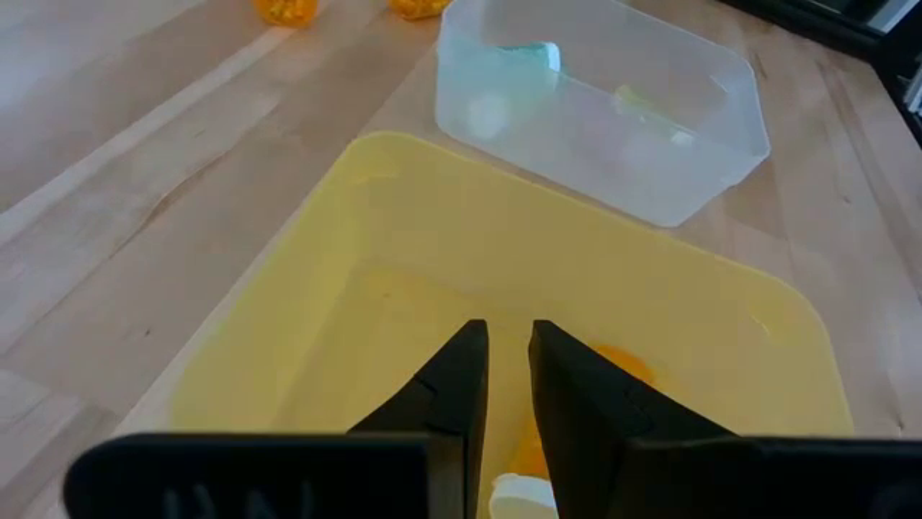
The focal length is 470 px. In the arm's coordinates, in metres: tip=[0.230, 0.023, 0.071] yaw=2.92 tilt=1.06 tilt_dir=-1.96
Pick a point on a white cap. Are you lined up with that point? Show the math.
White cap: at (523, 492)
Where the gripper would land if lowered straight down: (428, 457)
Offset right in the image ≈ 0.030 m
Offset up in the image ≈ -0.014 m
Image right, in the arm's axes = (cos(yaw), sin(yaw)) = (cos(2.92), sin(2.92)) = (-0.976, 0.220)
Image up, in the arm's axes = (-sin(yaw), cos(yaw)) = (-0.220, -0.976)
Move = offset right × image right + offset up × image up = 0.030 × (-0.976, 0.220) + (-0.014) × (-0.220, -0.976) = (-0.026, 0.020) m
Goal = tip + move = (0.230, 0.023) + (-0.026, 0.020) = (0.204, 0.043) m
Distance to move = √((-0.026)² + 0.020²) = 0.033 m
Lined up (within 0.02 m)? 0.033 ≥ 0.02, so no
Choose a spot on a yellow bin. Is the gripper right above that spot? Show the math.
Yellow bin: at (427, 242)
Where the gripper would land if lowered straight down: (428, 457)
Offset right in the image ≈ -0.011 m
Offset up in the image ≈ 0.088 m
Image right, in the arm's axes = (cos(yaw), sin(yaw)) = (cos(2.92), sin(2.92)) = (-0.976, 0.220)
Image up, in the arm's axes = (-sin(yaw), cos(yaw)) = (-0.220, -0.976)
Move = offset right × image right + offset up × image up = -0.011 × (-0.976, 0.220) + 0.088 × (-0.220, -0.976) = (-0.009, -0.088) m
Goal = tip + move = (0.230, 0.023) + (-0.009, -0.088) = (0.221, -0.065) m
Distance to move = √((-0.009)² + (-0.088)²) = 0.088 m
Lined up (within 0.02 m)? 0.088 ≥ 0.02, so no
